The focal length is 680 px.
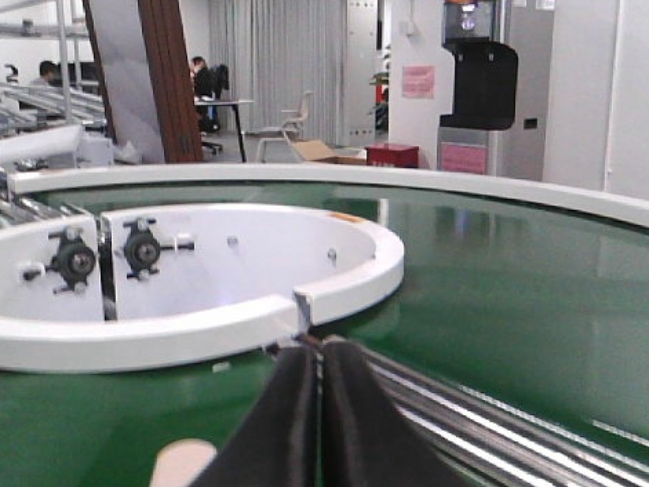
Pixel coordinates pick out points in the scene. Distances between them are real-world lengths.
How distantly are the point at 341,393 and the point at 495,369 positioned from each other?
1.911ft

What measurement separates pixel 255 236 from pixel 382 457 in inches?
42.98

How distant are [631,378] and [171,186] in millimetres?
1210

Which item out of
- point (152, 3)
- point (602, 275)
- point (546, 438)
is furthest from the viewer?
point (152, 3)

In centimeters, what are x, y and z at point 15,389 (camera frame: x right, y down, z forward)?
(-27.0, 12.8, 60.2)

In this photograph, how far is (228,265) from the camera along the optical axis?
1.174 meters

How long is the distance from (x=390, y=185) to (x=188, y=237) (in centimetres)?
61.0

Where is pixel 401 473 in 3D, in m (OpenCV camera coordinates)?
(0.009, 0.026, 0.079)

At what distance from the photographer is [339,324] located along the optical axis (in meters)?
0.757

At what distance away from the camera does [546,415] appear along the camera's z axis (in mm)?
568

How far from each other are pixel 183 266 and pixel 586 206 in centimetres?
75.9

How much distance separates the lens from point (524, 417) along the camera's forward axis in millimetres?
564

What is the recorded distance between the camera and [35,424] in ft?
1.794

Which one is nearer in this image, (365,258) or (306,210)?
(365,258)

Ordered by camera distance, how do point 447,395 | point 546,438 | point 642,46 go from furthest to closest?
point 642,46
point 447,395
point 546,438

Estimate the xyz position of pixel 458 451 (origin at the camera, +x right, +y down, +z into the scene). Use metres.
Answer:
(0.098, 0.152, 0.509)

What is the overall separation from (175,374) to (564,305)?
0.465 m

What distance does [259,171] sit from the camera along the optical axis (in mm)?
1729

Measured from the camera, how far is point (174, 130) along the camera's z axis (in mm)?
2078

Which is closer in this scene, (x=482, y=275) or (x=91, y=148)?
(x=482, y=275)

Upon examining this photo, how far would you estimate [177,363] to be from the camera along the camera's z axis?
2.132 feet

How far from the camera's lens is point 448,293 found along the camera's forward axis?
86.3cm
